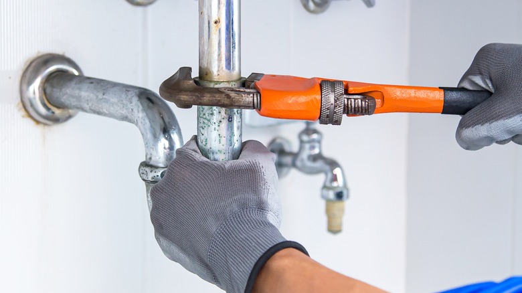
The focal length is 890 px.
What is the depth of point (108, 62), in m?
0.78
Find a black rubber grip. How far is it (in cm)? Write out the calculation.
Position in the image: (462, 100)
Opposite edges: (444, 103), (492, 93)
Apparent size = sqrt((492 - 444)^2 + (103 - 93)^2) = 49 px
Physical size: about 4.0 cm
Distance from the camera = focal length * physical size / apparent size = 890 * 4.0 / 49 = 72.7 cm
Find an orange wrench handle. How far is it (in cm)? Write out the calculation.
Position in the image: (385, 96)
Opposite edges: (260, 94), (485, 98)
Apparent size = sqrt((485 - 260)^2 + (98 - 94)^2) = 225 px
Physical size: about 17.3 cm
Distance from the camera = focal length * physical size / apparent size = 890 * 17.3 / 225 = 68.4 cm
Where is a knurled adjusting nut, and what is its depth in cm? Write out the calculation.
Position in the image: (331, 102)
Opposite edges: (330, 124), (332, 81)
Apparent size = sqrt((332 - 330)^2 + (124 - 81)^2) = 43 px
Physical size: about 3.2 cm
Distance from the camera = focal length * physical size / apparent size = 890 * 3.2 / 43 = 66.2 cm
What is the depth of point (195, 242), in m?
0.66
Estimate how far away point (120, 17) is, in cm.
78.3
